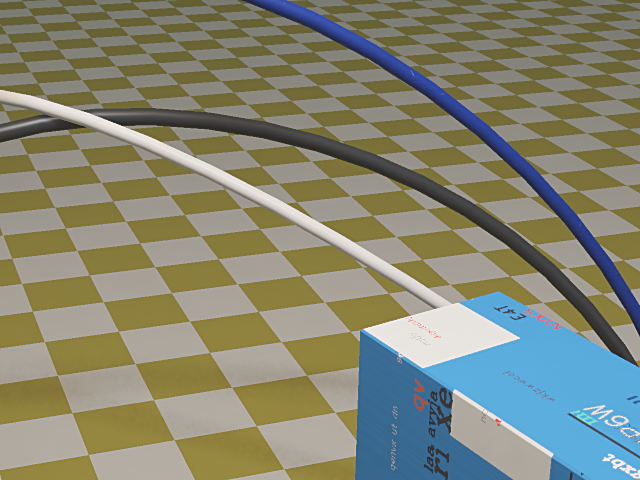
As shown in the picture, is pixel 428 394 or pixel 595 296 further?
pixel 595 296

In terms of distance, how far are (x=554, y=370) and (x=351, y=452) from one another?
1.096ft

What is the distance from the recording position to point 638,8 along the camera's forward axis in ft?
6.243

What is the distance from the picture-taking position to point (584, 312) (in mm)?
649

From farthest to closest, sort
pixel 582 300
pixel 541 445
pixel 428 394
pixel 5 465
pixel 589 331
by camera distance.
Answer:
pixel 589 331
pixel 5 465
pixel 582 300
pixel 428 394
pixel 541 445

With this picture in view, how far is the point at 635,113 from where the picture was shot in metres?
1.394

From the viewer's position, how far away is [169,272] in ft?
3.202

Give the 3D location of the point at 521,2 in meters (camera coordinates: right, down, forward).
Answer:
(0.300, -0.354, 1.927)

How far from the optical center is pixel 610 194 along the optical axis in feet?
3.789

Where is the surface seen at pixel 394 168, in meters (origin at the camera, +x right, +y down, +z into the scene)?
(0.036, -0.034, 0.617)

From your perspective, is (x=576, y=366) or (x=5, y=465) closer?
(x=576, y=366)

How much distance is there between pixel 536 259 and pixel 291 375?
23.7 cm

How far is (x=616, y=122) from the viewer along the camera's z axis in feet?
4.468

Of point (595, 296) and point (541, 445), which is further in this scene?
point (595, 296)

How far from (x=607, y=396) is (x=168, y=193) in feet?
2.516

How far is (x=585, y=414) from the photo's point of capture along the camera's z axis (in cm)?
39.7

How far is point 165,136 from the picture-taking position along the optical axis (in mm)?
1288

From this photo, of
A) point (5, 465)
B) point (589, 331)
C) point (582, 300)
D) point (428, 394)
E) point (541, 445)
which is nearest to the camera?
point (541, 445)

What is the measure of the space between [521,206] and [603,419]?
2.421 feet

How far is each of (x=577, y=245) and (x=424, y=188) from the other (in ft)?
1.468

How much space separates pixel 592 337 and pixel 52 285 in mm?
390

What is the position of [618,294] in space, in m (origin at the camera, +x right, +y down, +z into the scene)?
(0.139, 0.025, 0.604)

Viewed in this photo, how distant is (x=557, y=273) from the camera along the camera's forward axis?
645mm
